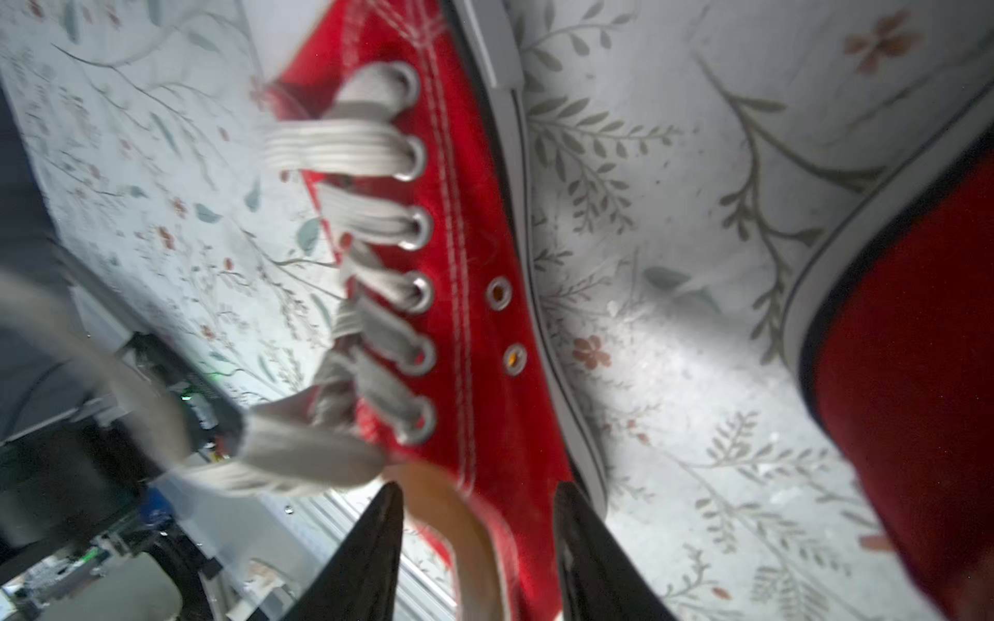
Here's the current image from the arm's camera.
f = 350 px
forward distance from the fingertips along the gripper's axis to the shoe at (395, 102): 3.1 cm
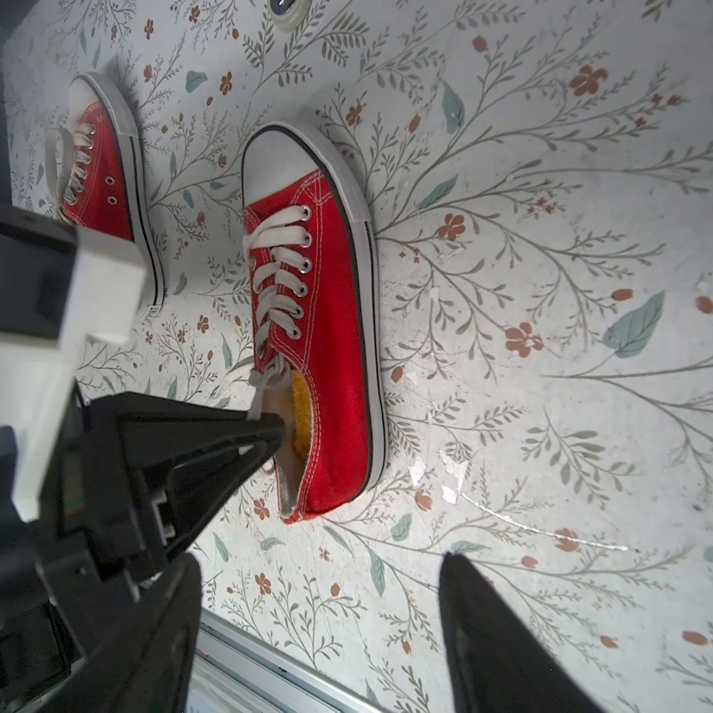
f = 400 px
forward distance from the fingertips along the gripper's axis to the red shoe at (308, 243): 19.7 cm
